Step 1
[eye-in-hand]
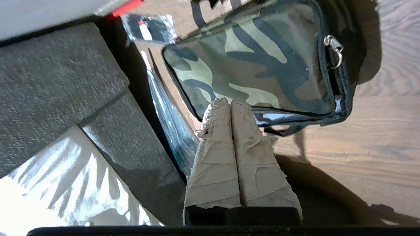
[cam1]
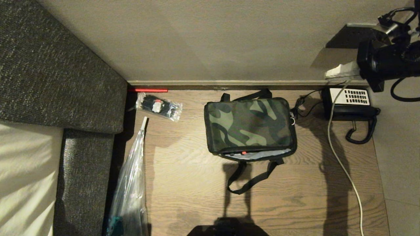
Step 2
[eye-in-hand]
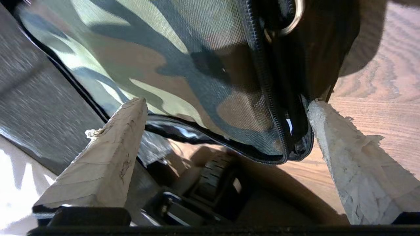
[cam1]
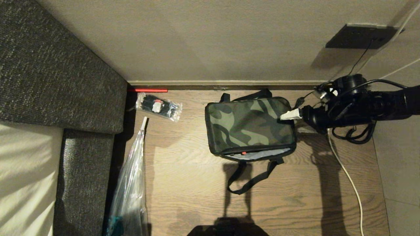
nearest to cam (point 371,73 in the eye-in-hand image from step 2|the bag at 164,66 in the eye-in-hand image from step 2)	the bag at 164,66 in the eye-in-hand image from step 2
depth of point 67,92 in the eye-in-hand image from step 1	611 mm
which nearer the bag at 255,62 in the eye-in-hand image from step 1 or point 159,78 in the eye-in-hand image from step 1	the bag at 255,62 in the eye-in-hand image from step 1
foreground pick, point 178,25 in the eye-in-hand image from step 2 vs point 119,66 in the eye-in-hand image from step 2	point 178,25 in the eye-in-hand image from step 2
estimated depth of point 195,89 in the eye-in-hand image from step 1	467 mm
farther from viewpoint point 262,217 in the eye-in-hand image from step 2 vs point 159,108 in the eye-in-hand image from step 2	point 262,217 in the eye-in-hand image from step 2
